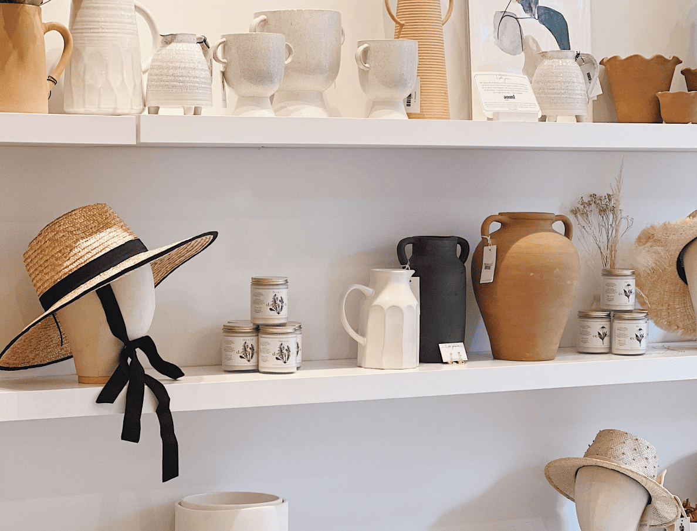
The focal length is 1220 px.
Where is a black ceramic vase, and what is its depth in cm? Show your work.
Position in the image: (438, 289)
Opposite edges: (436, 236), (441, 361)
Size in pixels = sqrt((441 - 436)^2 + (361 - 236)^2) = 125 px
Actual size: about 26.7 cm
Distance from the camera = focal length * actual size / size in pixels = 1220 * 26.7 / 125 = 260.6 cm
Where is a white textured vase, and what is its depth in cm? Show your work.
Position in the image: (308, 58)
Opposite edges: (303, 9), (308, 115)
Size in pixels = sqrt((308 - 303)^2 + (115 - 9)^2) = 106 px
Actual size: about 21.5 cm
Distance from the camera = focal length * actual size / size in pixels = 1220 * 21.5 / 106 = 247.5 cm
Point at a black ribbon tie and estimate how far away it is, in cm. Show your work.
Position in the image: (139, 385)
Opposite edges: (107, 284), (171, 478)
Size in pixels = sqrt((171 - 107)^2 + (478 - 284)^2) = 204 px
Actual size: about 38.7 cm
Distance from the camera = focal length * actual size / size in pixels = 1220 * 38.7 / 204 = 231.4 cm
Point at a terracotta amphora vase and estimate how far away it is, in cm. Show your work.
Position in the image: (526, 284)
Opposite edges: (522, 359), (530, 212)
Size in pixels = sqrt((530 - 522)^2 + (359 - 212)^2) = 147 px
Actual size: about 31.4 cm
Distance from the camera = focal length * actual size / size in pixels = 1220 * 31.4 / 147 = 260.6 cm
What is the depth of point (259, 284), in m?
2.489
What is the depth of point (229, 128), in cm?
233.7
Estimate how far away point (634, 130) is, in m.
2.560
